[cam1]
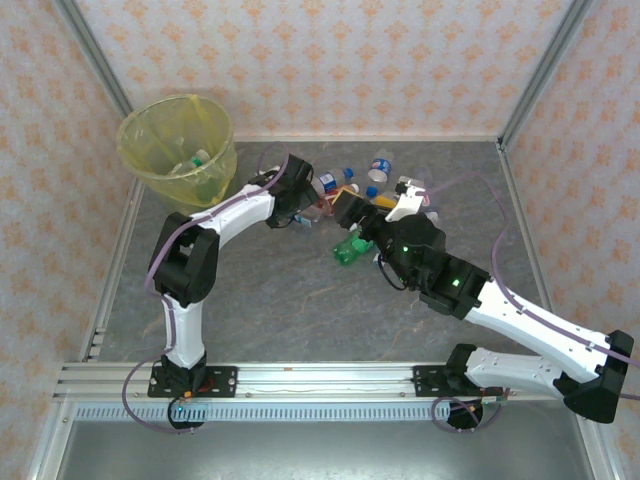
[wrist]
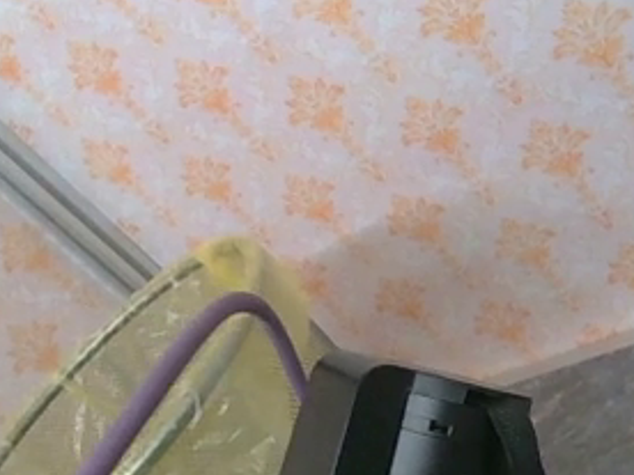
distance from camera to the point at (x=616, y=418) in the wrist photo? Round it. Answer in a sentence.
The distance between the lens and the point at (x=616, y=418) in the wrist photo is 0.63 meters.

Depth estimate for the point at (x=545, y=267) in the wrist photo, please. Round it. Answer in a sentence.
The point at (x=545, y=267) in the wrist photo appears at a camera distance of 0.72 meters.

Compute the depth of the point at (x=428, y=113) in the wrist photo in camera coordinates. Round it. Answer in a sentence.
From where the picture was taken, the point at (x=428, y=113) in the wrist photo is about 0.68 meters away.

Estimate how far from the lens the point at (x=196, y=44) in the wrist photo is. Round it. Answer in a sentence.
The distance between the lens and the point at (x=196, y=44) in the wrist photo is 0.72 meters.

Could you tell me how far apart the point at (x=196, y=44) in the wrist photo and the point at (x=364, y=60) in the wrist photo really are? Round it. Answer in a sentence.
The point at (x=196, y=44) in the wrist photo and the point at (x=364, y=60) in the wrist photo are 0.14 meters apart.

